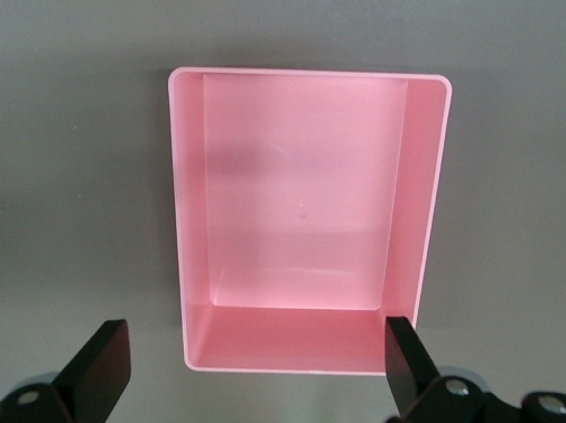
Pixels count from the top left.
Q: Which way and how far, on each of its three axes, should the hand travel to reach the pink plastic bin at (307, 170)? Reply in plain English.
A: 0.038 meters to the right, 0.017 meters up and 0.335 meters forward to reach the pink plastic bin.
